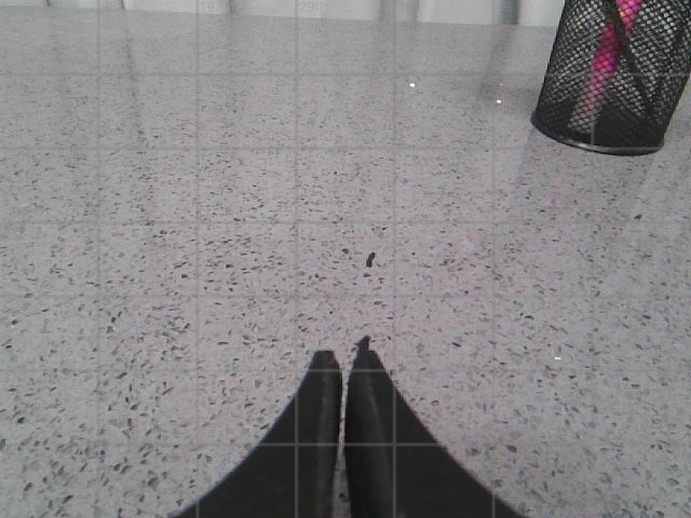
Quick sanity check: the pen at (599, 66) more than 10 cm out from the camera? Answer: yes
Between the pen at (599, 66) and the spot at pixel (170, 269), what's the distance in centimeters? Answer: approx. 26.1 cm
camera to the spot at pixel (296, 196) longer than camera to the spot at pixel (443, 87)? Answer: no
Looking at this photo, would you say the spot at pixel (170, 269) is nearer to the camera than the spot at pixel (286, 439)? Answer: no
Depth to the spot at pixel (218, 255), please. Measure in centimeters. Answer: approx. 21.5 cm
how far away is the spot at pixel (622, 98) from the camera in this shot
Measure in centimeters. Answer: approx. 30.7 cm
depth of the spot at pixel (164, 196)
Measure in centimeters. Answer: approx. 25.1 cm
